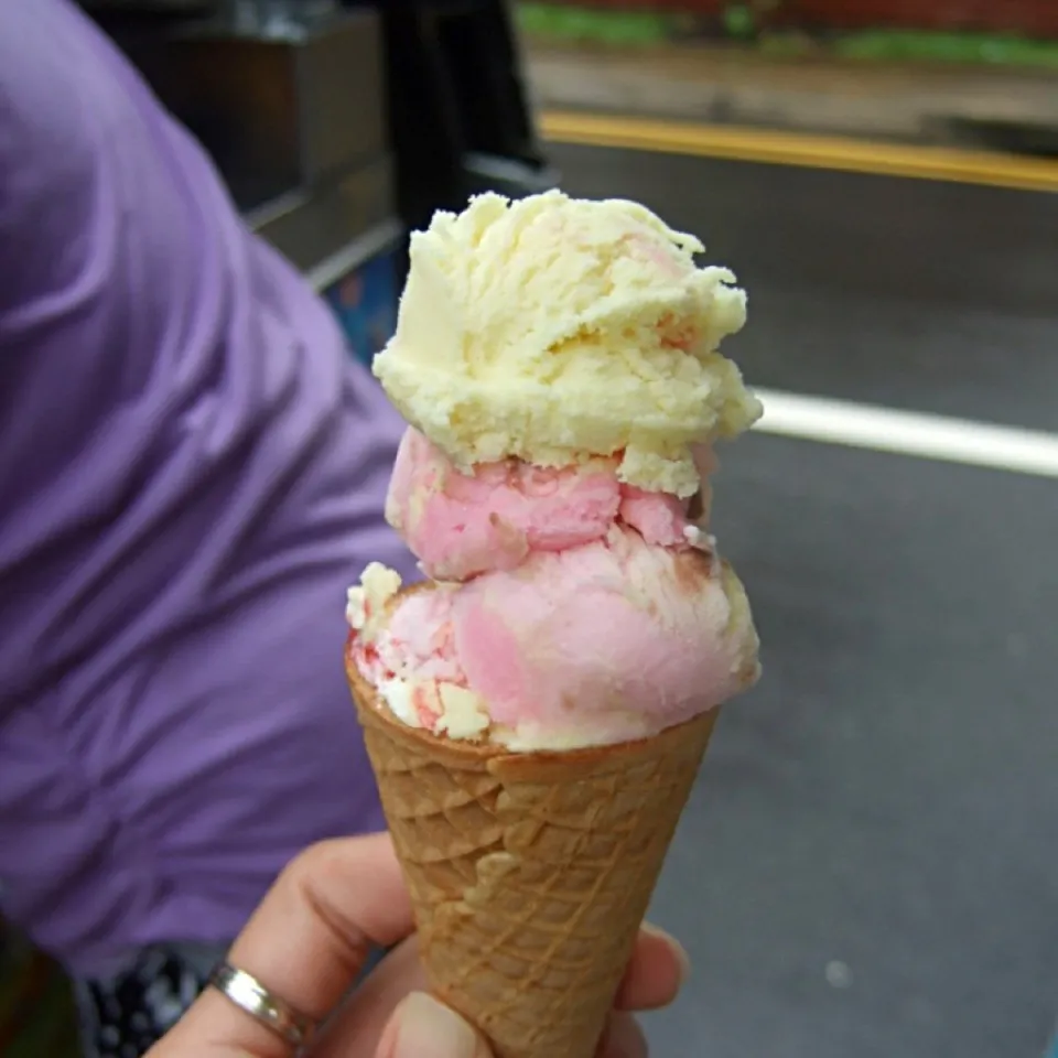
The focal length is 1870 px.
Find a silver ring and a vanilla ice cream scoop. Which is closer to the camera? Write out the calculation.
Silver ring: at (263, 1005), depth ~ 33.6 cm
Vanilla ice cream scoop: at (567, 339), depth ~ 27.1 cm
Comparison: 27.1 < 33.6
Answer: vanilla ice cream scoop
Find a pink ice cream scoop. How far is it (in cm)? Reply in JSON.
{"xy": [575, 641], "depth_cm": 26.7}
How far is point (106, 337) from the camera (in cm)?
37.4
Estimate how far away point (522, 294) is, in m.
0.27
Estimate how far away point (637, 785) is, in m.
0.28
